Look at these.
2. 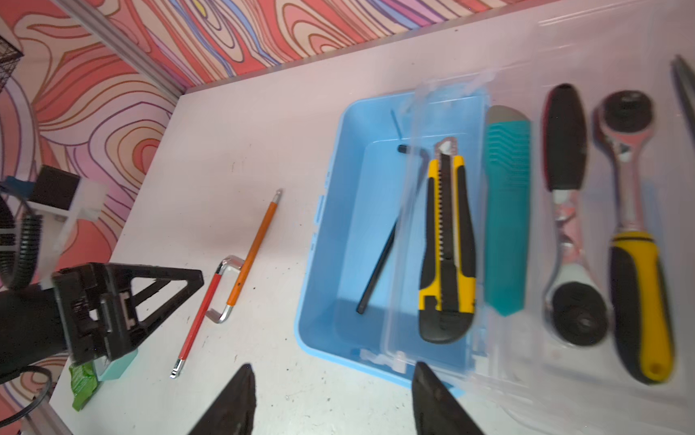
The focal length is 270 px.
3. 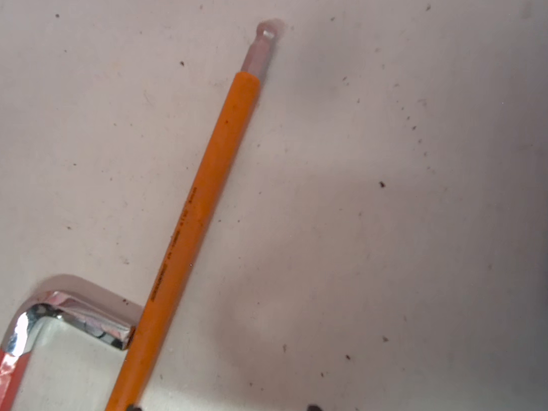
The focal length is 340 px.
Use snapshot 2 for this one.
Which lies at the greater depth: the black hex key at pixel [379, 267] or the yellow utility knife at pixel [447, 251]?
The black hex key
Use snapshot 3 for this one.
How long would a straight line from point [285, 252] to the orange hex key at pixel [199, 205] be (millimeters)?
~37 mm
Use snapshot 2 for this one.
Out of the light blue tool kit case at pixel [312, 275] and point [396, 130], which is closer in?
The light blue tool kit case at pixel [312, 275]
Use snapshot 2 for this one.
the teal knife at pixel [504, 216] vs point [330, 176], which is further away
Point [330, 176]
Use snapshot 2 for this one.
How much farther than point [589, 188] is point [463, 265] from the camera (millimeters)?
~34 mm
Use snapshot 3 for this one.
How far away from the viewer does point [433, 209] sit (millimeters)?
~134 mm
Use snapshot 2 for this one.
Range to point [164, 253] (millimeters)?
~502 mm
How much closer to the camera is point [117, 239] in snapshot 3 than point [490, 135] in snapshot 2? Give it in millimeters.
103 mm
